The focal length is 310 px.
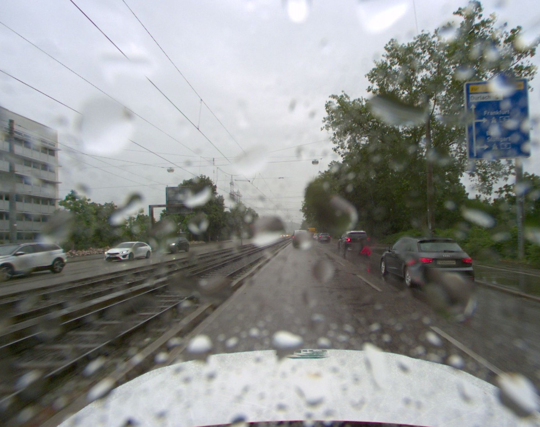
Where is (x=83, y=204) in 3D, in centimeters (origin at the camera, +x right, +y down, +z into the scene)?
(-1882, -76, 3372)

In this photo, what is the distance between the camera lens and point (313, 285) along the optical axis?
8.51 metres

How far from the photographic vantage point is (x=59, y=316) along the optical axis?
6.61m

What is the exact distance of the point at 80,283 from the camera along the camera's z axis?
1197cm

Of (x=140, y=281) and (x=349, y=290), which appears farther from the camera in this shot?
(x=140, y=281)

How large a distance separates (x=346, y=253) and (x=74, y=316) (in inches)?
605

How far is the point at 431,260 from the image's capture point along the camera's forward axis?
287 inches

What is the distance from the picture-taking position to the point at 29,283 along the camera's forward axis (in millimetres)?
12830

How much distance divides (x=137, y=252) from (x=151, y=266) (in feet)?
27.9

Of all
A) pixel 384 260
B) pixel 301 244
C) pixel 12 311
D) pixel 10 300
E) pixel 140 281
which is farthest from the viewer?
pixel 301 244

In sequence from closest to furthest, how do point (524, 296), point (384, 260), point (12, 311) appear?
point (524, 296) → point (12, 311) → point (384, 260)

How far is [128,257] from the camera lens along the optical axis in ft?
78.8

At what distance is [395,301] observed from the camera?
6.42m

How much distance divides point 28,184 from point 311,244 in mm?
59573

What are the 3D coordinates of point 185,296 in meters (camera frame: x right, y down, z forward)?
(-2.31, 2.30, 8.76)

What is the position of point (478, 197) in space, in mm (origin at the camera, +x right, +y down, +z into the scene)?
(18940, -1401, 26656)

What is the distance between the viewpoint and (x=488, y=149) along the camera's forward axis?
41.9 feet

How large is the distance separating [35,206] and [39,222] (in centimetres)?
300

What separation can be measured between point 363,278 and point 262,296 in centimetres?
407

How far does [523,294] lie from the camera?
674 cm

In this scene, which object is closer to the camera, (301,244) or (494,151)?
(494,151)

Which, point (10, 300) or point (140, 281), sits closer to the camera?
point (10, 300)

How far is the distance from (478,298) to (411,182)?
19595 mm
